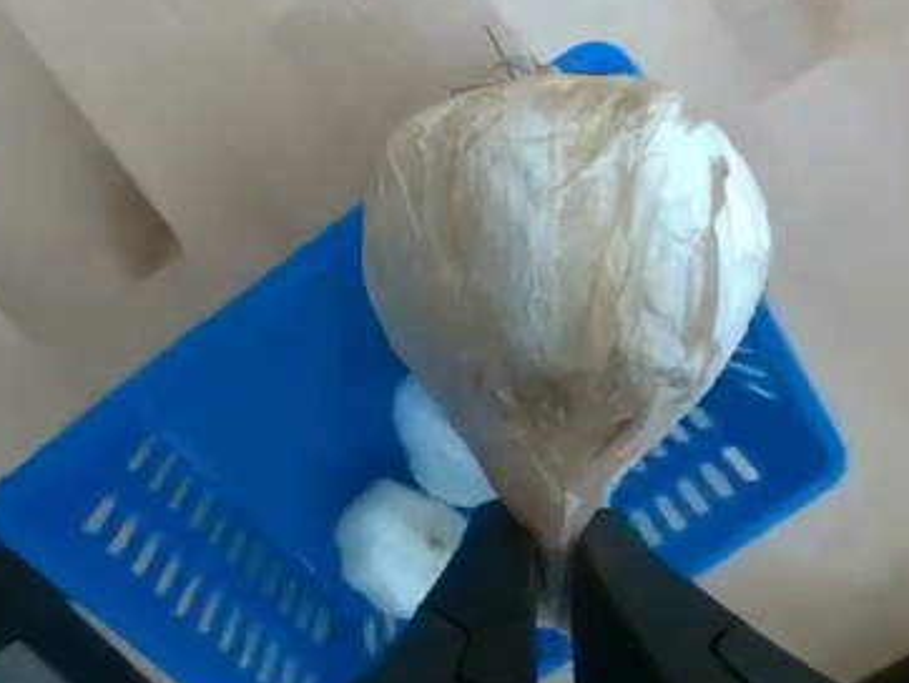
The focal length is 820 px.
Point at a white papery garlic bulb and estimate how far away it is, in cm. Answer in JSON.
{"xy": [561, 262], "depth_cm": 8.9}
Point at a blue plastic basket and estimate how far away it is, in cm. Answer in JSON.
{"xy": [227, 548], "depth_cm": 21.3}
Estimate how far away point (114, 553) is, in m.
0.177
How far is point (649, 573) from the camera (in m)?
0.084
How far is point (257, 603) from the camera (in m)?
0.212
